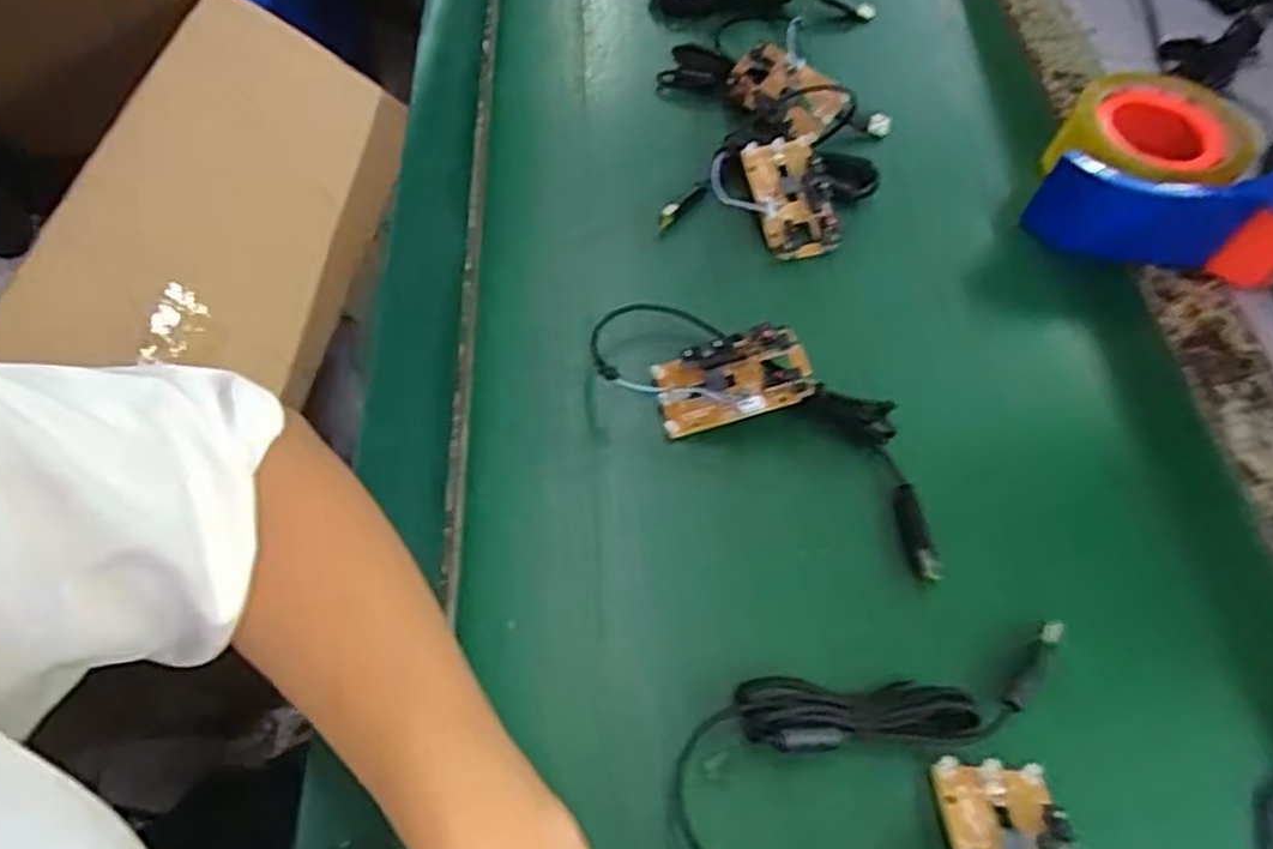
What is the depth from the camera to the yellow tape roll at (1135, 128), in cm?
53.6
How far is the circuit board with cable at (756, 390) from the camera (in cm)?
44.2
